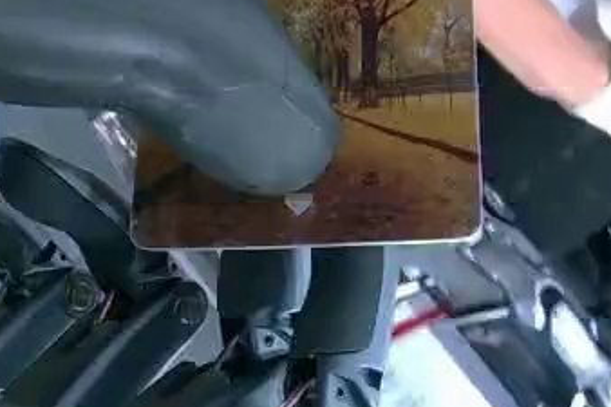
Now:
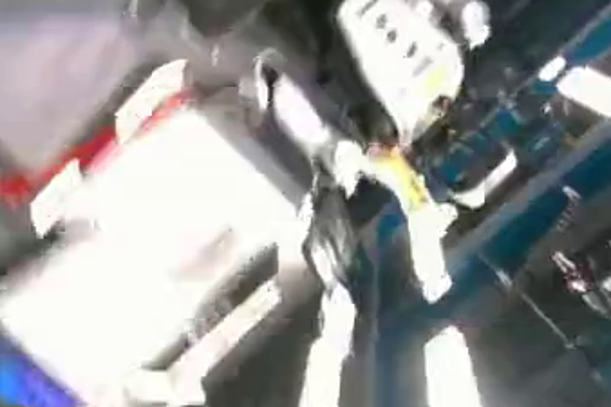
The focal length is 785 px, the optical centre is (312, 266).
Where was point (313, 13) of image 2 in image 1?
[599, 246]
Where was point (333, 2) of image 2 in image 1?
out of view
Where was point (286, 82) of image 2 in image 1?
[565, 309]
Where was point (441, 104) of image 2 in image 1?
out of view
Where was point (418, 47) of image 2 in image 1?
out of view
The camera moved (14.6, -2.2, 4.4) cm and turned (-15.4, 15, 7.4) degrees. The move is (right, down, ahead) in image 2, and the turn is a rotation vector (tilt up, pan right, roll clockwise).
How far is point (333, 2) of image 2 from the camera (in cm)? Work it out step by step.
In image 1: out of view, so can't triangulate
Estimated depth ≈ 200.3 cm
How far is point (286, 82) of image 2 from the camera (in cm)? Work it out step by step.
In image 1: (565, 309)
Lens distortion: small
Corrected for the turn = (565, 309) rotated by (15.4, -15, -7.4) degrees = (344, 78)
Shift in x = 344 - 286 = 58 px
Pixels from centre = 344 - 312 = 32 px
Depth = (focal length * move right - pixels from centre * move ahead) / shift = (785 * 14.6 - 32 * 4.4) / 58 = (11461 - 140.8) / 58 = 11320.2 / 58 = 195.2 cm
